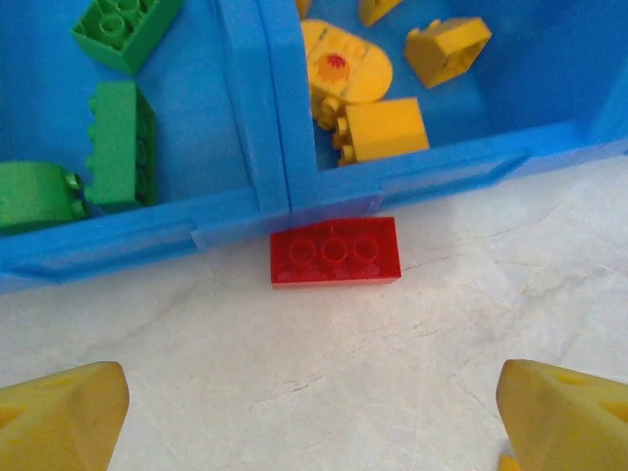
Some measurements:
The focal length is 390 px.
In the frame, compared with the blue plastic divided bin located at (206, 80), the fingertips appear lower.
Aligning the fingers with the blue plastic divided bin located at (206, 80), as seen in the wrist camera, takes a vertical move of 5.6cm up.
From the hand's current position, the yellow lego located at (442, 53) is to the right.
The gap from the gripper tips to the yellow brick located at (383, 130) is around 13.9cm.
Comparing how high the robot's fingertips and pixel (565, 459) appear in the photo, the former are higher.
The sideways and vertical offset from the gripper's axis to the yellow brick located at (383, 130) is 3.7cm right and 3.6cm up.
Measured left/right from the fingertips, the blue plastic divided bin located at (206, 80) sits 6.1cm left.
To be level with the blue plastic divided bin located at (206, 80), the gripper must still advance 17.8cm.
